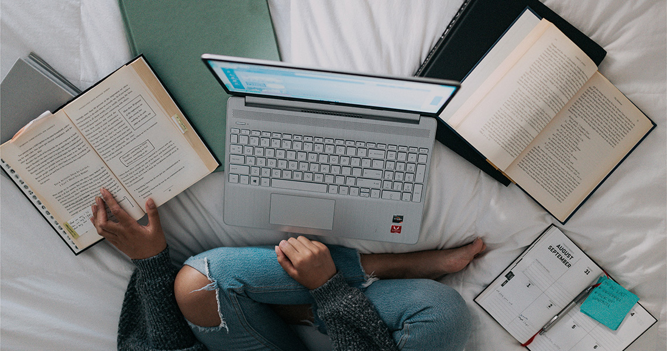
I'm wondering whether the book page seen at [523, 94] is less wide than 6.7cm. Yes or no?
No.

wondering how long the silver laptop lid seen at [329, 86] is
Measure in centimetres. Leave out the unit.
36

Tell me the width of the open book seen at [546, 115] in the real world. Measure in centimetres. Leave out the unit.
29

